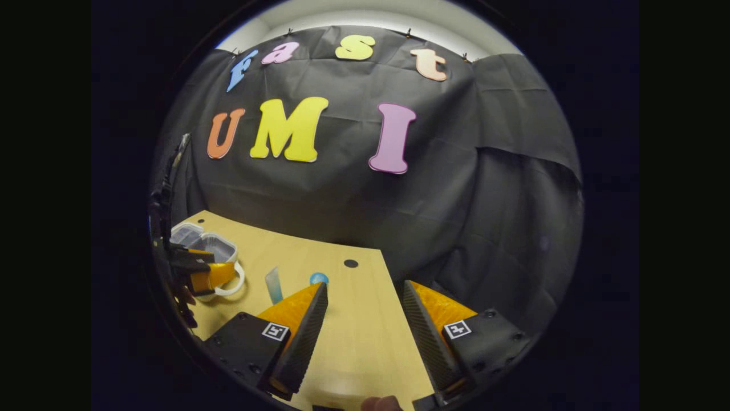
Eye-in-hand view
depth of the surface at (232, 301)

362 millimeters.

Tell me the distance from the viewpoint to the surface at (489, 204).

725 millimeters.

i need the depth for the surface at (444, 130)

712 millimeters.

Between the surface at (402, 326) and the surface at (419, 247), which is nearer the lens?

The surface at (402, 326).

Distance of the surface at (258, 163) from the lens?

706 millimeters.

From where this photo was taken, how far away is the surface at (276, 193)?

739 millimeters.

What is the distance between the surface at (419, 247) and the surface at (276, 193), measured point to point?

714 millimeters.

